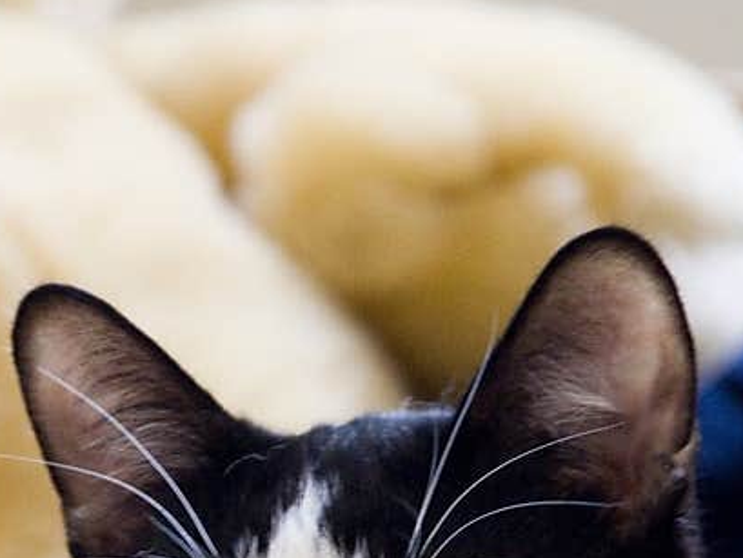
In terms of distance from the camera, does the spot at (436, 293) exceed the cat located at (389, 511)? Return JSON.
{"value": true}
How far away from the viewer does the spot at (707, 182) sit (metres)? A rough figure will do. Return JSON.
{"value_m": 0.54}
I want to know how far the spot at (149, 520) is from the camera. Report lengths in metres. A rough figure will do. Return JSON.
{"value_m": 0.43}
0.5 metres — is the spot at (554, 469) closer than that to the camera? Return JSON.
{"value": true}
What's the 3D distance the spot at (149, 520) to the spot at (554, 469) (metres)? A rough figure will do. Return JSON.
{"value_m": 0.07}
